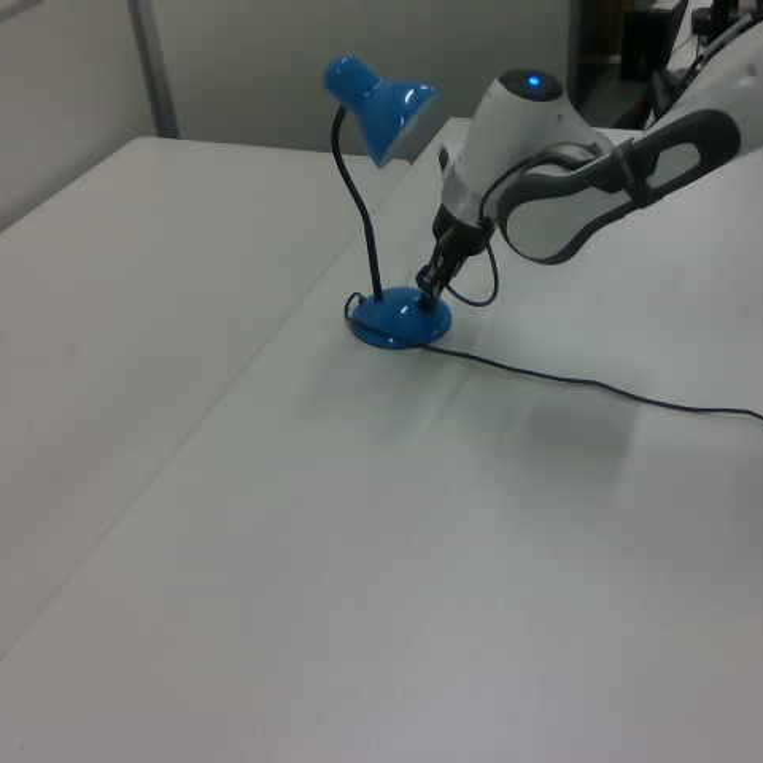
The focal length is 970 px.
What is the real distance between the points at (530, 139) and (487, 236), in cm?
15.4
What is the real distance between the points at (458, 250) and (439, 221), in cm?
4.2
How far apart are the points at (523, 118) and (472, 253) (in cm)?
20.5
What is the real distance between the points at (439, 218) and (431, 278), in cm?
7.5
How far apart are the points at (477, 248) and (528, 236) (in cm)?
18.4
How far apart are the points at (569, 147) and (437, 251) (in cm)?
22.3
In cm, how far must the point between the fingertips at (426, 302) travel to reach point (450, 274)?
8.7
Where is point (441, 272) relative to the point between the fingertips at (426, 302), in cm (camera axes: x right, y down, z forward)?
1.5, -3.0, -9.0
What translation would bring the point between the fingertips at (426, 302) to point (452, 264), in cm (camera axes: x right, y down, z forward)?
2.9, -4.1, -8.9
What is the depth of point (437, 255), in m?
1.194
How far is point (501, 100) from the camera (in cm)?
102.6
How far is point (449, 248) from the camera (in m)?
1.179
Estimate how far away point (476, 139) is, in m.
1.067
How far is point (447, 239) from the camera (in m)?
1.171
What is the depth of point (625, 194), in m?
0.947
